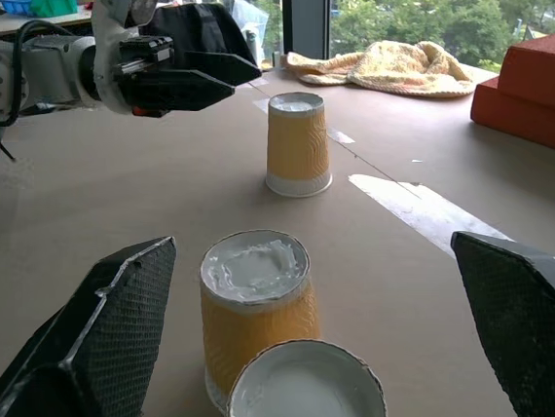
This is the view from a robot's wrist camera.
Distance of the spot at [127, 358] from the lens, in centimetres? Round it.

7 centimetres

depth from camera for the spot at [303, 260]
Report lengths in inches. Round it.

7 inches

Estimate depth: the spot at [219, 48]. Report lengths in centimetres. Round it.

66 centimetres

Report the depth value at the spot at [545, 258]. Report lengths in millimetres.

74 millimetres

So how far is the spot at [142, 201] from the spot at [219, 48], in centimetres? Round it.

38 centimetres

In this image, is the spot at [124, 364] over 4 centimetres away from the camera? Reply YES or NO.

YES

